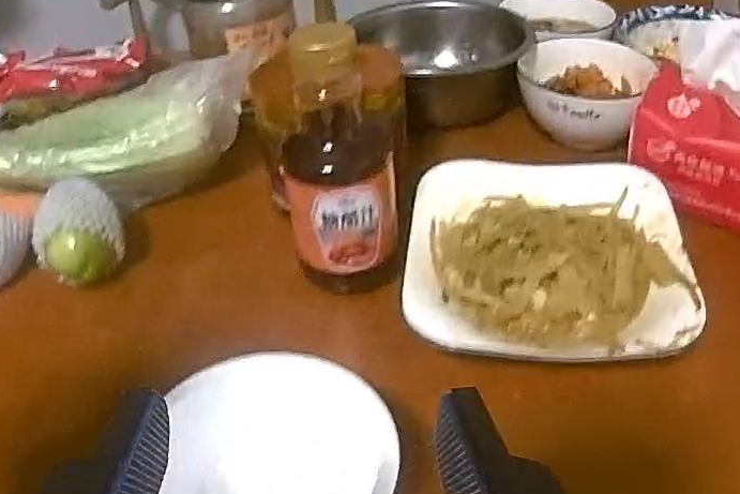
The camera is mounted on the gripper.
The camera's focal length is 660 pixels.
Grasp planning: width of the sauce bottle at (341,186)? Answer in a sentence. The real width of the sauce bottle at (341,186) is roughly 6 cm.
Okay, the red tissue box at (709,158) versus the steel bowl at (454,75): which one's closer to the camera? Answer in a sentence. Comparing how far the red tissue box at (709,158) and the steel bowl at (454,75) are from the camera, the nearer is the red tissue box.
I need the actual distance from the white bowl at (585,123) to the sauce bottle at (341,186), not the on-screen one. Answer in a sentence. A straight line from the white bowl at (585,123) to the sauce bottle at (341,186) would be 21 cm long.
